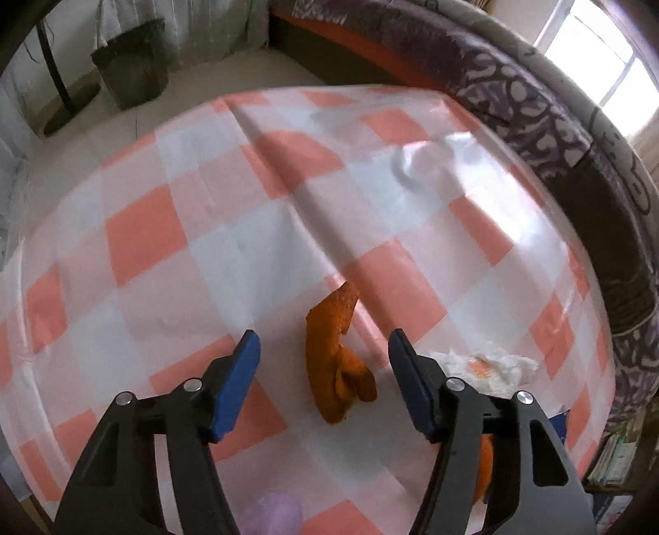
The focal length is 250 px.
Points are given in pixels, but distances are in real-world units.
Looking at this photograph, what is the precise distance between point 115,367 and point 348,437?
0.430 ft

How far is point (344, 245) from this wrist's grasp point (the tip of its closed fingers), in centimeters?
5.1

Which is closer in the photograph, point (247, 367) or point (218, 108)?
point (247, 367)

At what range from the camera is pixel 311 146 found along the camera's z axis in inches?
6.31

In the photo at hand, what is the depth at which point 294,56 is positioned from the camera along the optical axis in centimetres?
65.9

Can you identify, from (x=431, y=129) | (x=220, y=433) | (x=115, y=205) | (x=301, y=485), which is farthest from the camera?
(x=431, y=129)

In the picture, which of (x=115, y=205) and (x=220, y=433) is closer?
(x=220, y=433)

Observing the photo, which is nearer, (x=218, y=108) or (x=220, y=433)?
(x=220, y=433)

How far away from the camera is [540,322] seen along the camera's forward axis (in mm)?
138

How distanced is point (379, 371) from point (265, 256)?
0.274 ft

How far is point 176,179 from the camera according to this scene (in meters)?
0.140

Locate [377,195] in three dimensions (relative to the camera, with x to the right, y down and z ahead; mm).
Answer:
(33, -49, 152)

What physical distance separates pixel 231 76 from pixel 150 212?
31.48 inches

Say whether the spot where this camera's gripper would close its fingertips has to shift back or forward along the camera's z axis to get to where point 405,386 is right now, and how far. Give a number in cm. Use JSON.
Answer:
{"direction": "back", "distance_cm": 4.2}

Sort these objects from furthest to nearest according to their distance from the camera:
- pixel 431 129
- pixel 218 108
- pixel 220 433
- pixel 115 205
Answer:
pixel 431 129 → pixel 218 108 → pixel 115 205 → pixel 220 433

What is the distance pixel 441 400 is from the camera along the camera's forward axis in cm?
7.0

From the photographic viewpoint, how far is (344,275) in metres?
0.132

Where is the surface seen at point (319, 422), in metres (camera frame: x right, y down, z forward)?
(-0.002, 0.072, 0.108)

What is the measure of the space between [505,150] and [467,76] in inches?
6.88

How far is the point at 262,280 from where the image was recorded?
126 mm

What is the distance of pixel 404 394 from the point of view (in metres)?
0.089

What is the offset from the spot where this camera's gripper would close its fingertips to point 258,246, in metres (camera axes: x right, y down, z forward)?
(-0.035, -0.049, 0.002)

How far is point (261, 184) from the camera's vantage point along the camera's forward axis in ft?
0.478

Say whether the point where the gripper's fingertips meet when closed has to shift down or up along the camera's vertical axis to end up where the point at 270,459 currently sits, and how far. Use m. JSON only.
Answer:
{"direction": "down", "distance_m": 0.057}

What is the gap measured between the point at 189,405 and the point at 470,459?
80 mm

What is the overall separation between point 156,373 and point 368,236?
0.451ft

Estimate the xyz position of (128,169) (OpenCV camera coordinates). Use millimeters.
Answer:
(-149, -79, 138)
